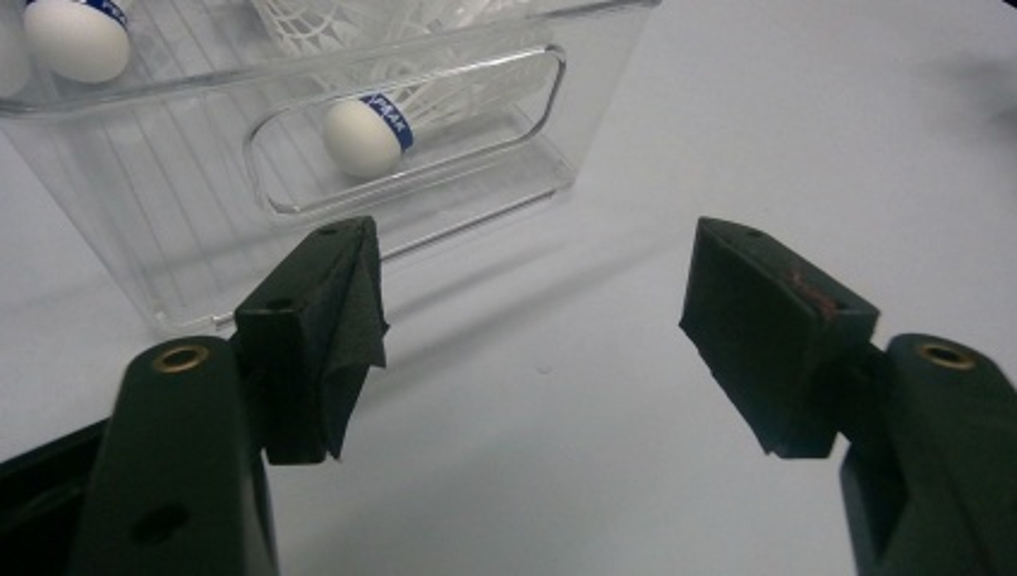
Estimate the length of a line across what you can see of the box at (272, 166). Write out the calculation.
Real span: about 15.3 cm
Edges: (32, 166), (579, 166)
Apparent span = 579 - 32 = 547 px
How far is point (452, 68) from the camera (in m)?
0.121
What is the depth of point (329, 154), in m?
0.171
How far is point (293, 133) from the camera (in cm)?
18.9
